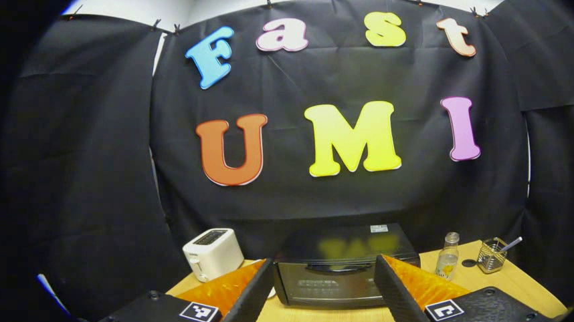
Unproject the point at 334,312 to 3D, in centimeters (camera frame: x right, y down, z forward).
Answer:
(9.6, 42.1, 38.9)

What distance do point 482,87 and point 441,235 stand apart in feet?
2.434

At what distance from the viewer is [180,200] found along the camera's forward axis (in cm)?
82.6

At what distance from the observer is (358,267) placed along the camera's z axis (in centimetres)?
35.1

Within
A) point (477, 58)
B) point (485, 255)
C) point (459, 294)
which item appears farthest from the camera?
point (477, 58)

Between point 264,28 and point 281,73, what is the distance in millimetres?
293

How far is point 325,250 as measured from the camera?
0.432 meters

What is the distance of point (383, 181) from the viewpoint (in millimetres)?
699

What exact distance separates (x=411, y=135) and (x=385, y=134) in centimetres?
10.2

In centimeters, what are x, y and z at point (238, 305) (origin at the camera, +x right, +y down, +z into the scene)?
(-2.8, 7.8, 7.9)

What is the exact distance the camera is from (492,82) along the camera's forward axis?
54.0 cm

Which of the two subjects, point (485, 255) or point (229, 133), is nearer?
point (485, 255)

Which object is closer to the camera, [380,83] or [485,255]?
[485,255]

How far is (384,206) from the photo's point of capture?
0.692 metres

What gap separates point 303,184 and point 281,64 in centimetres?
54.1

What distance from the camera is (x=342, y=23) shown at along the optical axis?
71.1 cm

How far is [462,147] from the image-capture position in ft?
2.006

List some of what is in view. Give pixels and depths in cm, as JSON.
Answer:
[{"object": "closed electric oven", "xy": [334, 272], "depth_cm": 35.9}]
